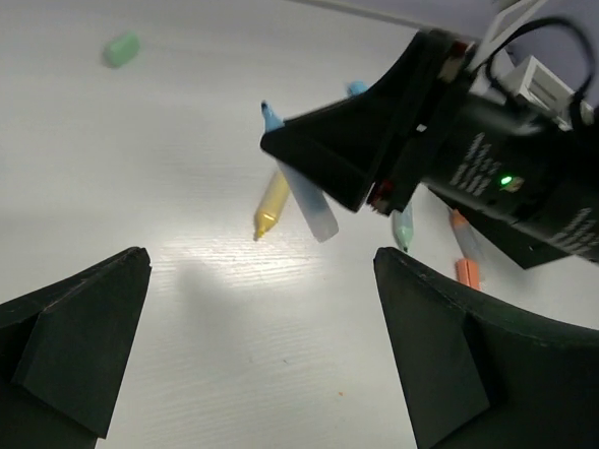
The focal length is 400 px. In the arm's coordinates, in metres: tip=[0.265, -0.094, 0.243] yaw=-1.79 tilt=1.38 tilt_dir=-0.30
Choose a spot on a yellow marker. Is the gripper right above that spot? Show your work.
Yellow marker: at (267, 214)
Where the gripper would land: (167, 346)
Error right in the image ≈ 0.087 m
Error up in the image ≈ 0.138 m
Image right, in the arm's axes = (cos(yaw), sin(yaw)) = (cos(-1.79), sin(-1.79)) = (-0.217, -0.976)
Image up, in the arm's axes = (-sin(yaw), cos(yaw)) = (0.976, -0.217)
Move = error right · image right + error up · image up = 0.087 · (-0.217, -0.976) + 0.138 · (0.976, -0.217) = (0.116, -0.115) m
New position = tip + move = (0.265, -0.094) + (0.116, -0.115) = (0.381, -0.209) m
Distance to move = √(0.116² + (-0.115)²) = 0.163 m
Lined up (within 0.02 m)? 0.163 ≥ 0.02, so no
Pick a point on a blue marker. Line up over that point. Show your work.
Blue marker: at (312, 204)
Where the gripper would land: (167, 346)
Error right in the image ≈ 0.064 m
Error up in the image ≈ 0.072 m
Image right, in the arm's axes = (cos(yaw), sin(yaw)) = (cos(-1.79), sin(-1.79)) = (-0.217, -0.976)
Image up, in the arm's axes = (-sin(yaw), cos(yaw)) = (0.976, -0.217)
Move = error right · image right + error up · image up = 0.064 · (-0.217, -0.976) + 0.072 · (0.976, -0.217) = (0.056, -0.078) m
New position = tip + move = (0.265, -0.094) + (0.056, -0.078) = (0.321, -0.172) m
Distance to move = √(0.056² + (-0.078)²) = 0.096 m
Lined up before moving (within 0.02 m)? 0.096 ≥ 0.02, so no
